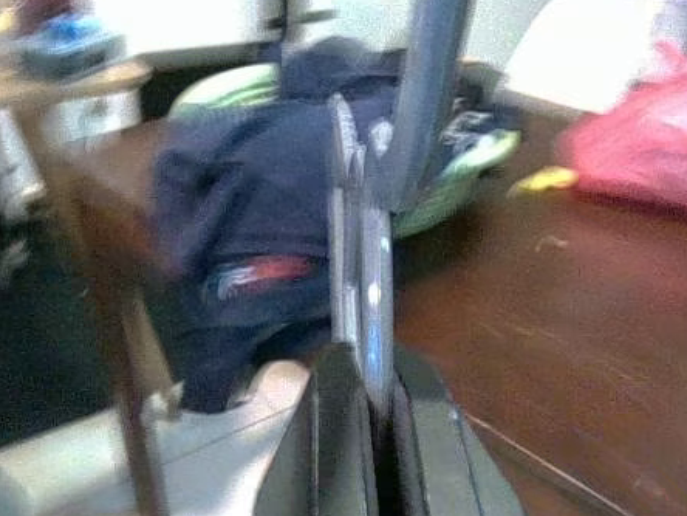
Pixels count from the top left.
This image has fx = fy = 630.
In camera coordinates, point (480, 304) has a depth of 20 in.
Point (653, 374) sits 17 in from the camera.
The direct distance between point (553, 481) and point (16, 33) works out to 38 in.
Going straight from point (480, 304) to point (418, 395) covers 17 in.
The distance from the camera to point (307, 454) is 3 in.
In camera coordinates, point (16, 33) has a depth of 36 in.
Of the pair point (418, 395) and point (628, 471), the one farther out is point (628, 471).
